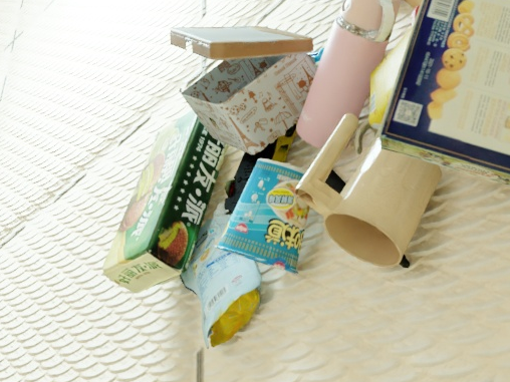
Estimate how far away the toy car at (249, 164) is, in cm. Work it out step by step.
Edges: (226, 194), (295, 128)
Actual span across the view ≈ 12.0 cm
Span in pixels = sqrt((295 - 226)^2 + (194 - 128)^2) = 95 px
Focal length ≈ 920 px
Depth = focal length * actual span / span in pixels = 920 * 12.0 / 95 = 116.2 cm
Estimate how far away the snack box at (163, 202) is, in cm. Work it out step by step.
Edges: (200, 121), (129, 290)
Actual span across the view ≈ 24.4 cm
Span in pixels = sqrt((200 - 129)^2 + (290 - 121)^2) = 183 px
Depth = focal length * actual span / span in pixels = 920 * 24.4 / 183 = 122.7 cm
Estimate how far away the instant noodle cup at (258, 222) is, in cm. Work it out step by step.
Edges: (288, 164), (255, 261)
Actual span across the view ≈ 11.4 cm
Span in pixels = sqrt((288 - 255)^2 + (261 - 164)^2) = 102 px
Depth = focal length * actual span / span in pixels = 920 * 11.4 / 102 = 102.8 cm
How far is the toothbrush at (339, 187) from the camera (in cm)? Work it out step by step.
Edges: (329, 172), (409, 268)
Actual span across the view ≈ 13.4 cm
Span in pixels = sqrt((409 - 329)^2 + (268 - 172)^2) = 125 px
Depth = focal length * actual span / span in pixels = 920 * 13.4 / 125 = 98.6 cm
